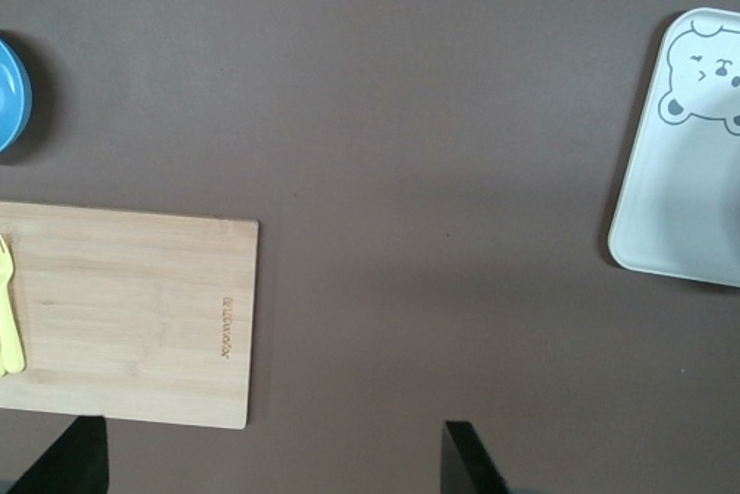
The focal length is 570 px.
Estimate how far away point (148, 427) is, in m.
0.65
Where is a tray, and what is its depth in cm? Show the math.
Pixel: (682, 223)
Endpoints: (689, 279), (732, 14)
Size in the image = sqrt((732 - 689)^2 + (279 - 14)^2) = 268 px
Real size: about 26.9 cm
Depth = focal length * real size / size in the image = 570 * 26.9 / 268 = 57.2 cm
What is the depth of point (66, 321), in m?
0.62
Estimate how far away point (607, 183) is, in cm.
59.2
